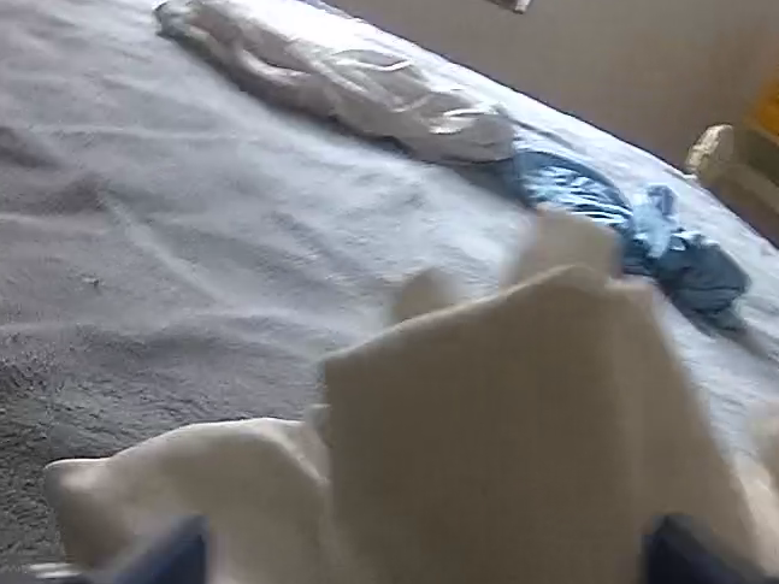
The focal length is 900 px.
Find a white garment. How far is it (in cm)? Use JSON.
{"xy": [317, 62], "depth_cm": 81.4}
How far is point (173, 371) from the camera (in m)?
0.333
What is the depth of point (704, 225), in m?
1.243
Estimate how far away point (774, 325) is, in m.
0.875
